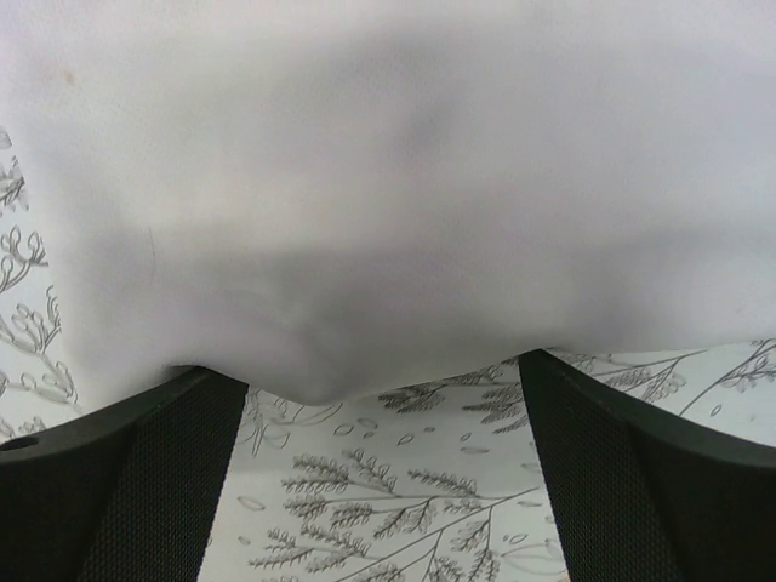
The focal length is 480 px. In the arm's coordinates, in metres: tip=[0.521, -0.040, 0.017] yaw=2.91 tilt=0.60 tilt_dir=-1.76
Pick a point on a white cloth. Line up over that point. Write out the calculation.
White cloth: at (321, 200)
Where the gripper would land: (384, 357)
Offset right in the image ≈ -0.017 m
Offset up in the image ≈ 0.049 m
Image right, in the arm's axes = (cos(yaw), sin(yaw)) = (cos(2.91), sin(2.91)) = (-0.973, 0.230)
Image up, in the arm's axes = (-sin(yaw), cos(yaw)) = (-0.230, -0.973)
Move = offset right × image right + offset up × image up = -0.017 × (-0.973, 0.230) + 0.049 × (-0.230, -0.973) = (0.005, -0.052) m
Target = tip + move = (0.521, -0.040) + (0.005, -0.052) = (0.526, -0.092) m
Distance to move = √(0.005² + (-0.052)²) = 0.052 m
Lined up to begin with (within 0.02 m)? 0.052 ≥ 0.02, so no
